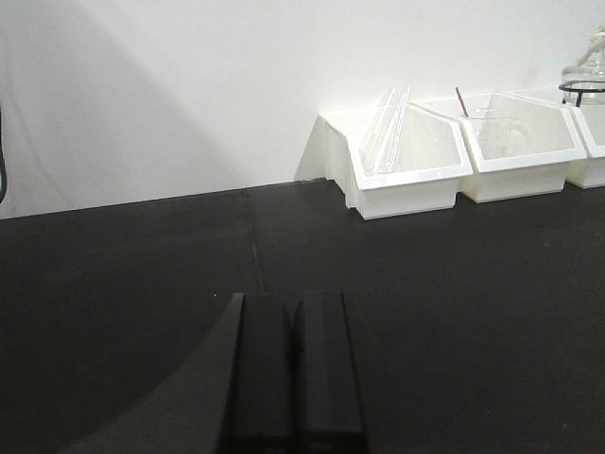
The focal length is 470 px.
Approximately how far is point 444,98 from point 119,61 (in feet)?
1.761

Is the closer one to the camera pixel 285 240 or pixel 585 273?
pixel 585 273

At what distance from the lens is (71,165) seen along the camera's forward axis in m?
0.754

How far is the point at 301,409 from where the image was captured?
7.6 cm

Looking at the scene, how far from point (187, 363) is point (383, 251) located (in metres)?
0.481

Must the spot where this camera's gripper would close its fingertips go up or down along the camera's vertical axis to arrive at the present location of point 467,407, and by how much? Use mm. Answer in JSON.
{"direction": "down", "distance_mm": 111}

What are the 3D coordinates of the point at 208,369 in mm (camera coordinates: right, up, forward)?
(-15, -30, 85)

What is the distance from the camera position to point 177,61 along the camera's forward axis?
72.5cm

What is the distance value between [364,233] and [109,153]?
435 millimetres

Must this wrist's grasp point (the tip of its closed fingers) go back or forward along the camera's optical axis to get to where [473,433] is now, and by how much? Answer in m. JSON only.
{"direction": "forward", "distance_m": 0.187}

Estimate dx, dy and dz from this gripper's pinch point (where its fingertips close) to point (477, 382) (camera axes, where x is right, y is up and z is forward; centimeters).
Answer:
(13.8, -10.2, 22.8)

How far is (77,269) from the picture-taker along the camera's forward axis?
1.885ft

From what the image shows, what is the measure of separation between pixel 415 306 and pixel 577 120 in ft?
1.320

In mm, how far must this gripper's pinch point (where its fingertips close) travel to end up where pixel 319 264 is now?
417

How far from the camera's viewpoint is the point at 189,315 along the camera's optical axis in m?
0.460

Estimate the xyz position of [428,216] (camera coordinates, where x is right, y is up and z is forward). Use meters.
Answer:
(0.185, -0.015, 0.631)

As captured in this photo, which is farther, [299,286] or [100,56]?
[100,56]

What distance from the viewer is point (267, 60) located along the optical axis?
745 mm

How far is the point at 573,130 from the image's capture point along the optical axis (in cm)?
63.9

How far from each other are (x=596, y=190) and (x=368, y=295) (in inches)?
16.34

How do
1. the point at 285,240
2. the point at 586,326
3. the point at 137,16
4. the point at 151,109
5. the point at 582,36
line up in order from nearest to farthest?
1. the point at 586,326
2. the point at 285,240
3. the point at 137,16
4. the point at 151,109
5. the point at 582,36

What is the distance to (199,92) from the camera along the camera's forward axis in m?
0.746

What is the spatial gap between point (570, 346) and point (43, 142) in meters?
0.738

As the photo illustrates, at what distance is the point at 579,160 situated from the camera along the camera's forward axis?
629mm

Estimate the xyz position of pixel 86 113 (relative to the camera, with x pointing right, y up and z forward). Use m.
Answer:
(-0.319, 0.142, 0.730)

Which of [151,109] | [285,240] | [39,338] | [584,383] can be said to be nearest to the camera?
[584,383]

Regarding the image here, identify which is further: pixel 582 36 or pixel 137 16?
pixel 582 36
